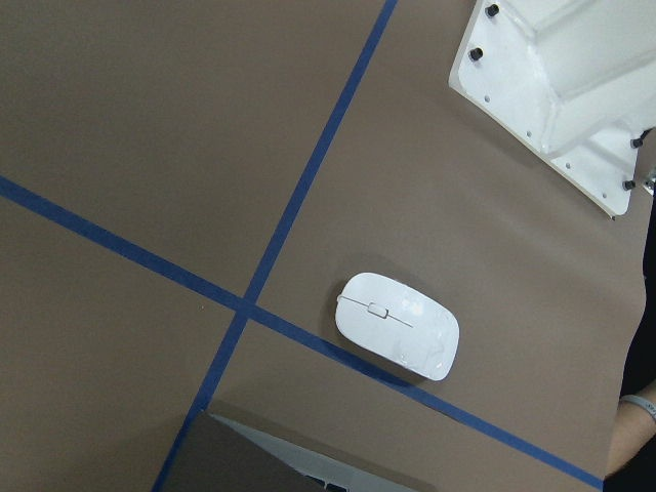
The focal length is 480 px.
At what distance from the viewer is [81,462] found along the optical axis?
0.885 feet

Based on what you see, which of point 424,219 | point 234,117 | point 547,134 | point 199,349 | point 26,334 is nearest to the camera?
point 26,334

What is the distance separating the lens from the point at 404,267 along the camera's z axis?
0.386m

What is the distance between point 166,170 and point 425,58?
0.832ft

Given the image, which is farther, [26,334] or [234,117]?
[234,117]

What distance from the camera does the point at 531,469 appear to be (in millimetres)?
414

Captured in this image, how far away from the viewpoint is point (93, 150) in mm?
296

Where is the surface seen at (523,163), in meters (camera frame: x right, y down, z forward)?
(0.190, -0.082, 0.463)

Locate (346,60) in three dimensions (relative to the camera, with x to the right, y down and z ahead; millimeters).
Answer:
(15, -153, 389)

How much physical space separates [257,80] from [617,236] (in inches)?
16.21

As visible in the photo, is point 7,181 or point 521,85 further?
point 521,85

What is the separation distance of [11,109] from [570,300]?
48.1cm

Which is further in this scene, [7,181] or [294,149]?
[294,149]

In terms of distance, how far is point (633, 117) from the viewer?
52.6cm

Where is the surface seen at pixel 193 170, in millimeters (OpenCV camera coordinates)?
(-91, -52, 321)

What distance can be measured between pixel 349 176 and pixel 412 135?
76 millimetres

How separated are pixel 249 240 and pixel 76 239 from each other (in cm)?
10.7

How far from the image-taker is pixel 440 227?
1.338 feet

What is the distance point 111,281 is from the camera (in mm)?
290

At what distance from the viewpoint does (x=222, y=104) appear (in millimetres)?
337

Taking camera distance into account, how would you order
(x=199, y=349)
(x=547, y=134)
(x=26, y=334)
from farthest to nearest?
(x=547, y=134)
(x=199, y=349)
(x=26, y=334)

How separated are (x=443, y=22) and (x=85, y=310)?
1.265ft

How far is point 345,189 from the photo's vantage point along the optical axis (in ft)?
1.223
